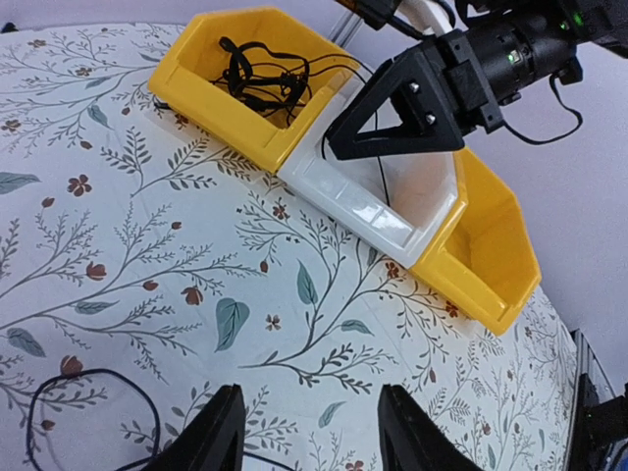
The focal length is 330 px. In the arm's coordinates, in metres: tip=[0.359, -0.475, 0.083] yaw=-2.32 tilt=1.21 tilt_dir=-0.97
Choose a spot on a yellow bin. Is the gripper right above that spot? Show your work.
Yellow bin: pixel (197, 61)
Spot straight below the gripper: (232, 423)
Error right in the image ≈ -0.086 m
Error up in the image ≈ 0.238 m
Image right, in the arm's axes = (cos(yaw), sin(yaw)) = (cos(-2.32), sin(-2.32)) = (-0.681, -0.732)
Image up, in the arm's axes = (-sin(yaw), cos(yaw)) = (0.732, -0.681)
Move = error right * image right + error up * image up = -0.086 * (-0.681, -0.732) + 0.238 * (0.732, -0.681) = (0.233, -0.099) m
Goal = tip + move = (0.359, -0.475) + (0.233, -0.099) = (0.592, -0.574) m
Length of the move = sqrt(0.233^2 + (-0.099)^2) = 0.253 m
Lined up (within 0.02 m)? 0.253 >= 0.02, so no
